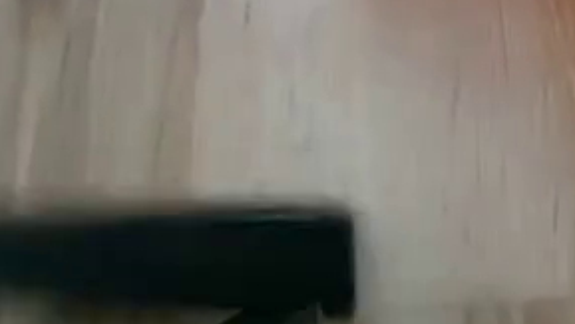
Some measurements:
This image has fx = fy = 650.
Q1. If I'm looking through this camera, how far away is the point at 20,273? Give it in meters. Round it.
A1. Looks like 0.13 m.

Q2. Check whether the distance from the camera to the point at 482,191 is below 0.2 m. Yes or no?
A2. Yes.

Q3. hey which is further back, the point at 452,311 or the point at 452,34
A3. The point at 452,34 is further.

Q4. If I'm looking through this camera, how far away is the point at 432,273? Give it in meters. Round it.
A4. Close to 0.13 m.

Q5. Say how far the point at 452,311 is from the point at 8,156. Give it in meters. Round it.
A5. approx 0.10 m

Q6. What distance separates the point at 8,156 from the camera? Give it in meters. Round it.
A6. Around 0.15 m.

Q7. Camera distance of the point at 70,169? Give it in meters. Round it.
A7. Estimated at 0.15 m.

